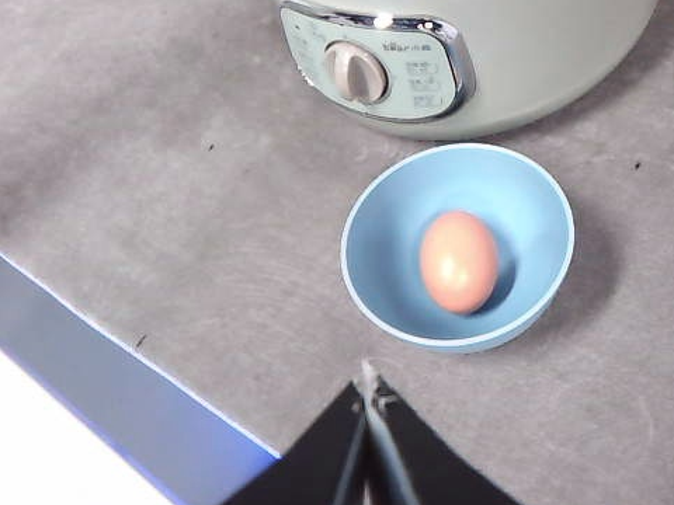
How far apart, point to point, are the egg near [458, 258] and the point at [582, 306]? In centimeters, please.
7.5 centimeters
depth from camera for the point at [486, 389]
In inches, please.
13.3 inches
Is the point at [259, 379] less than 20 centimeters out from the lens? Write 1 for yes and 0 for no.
0
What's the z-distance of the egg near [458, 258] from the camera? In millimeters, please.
337 millimeters
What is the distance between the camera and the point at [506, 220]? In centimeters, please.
35.9 centimeters
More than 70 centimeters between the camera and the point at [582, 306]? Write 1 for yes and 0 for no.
0
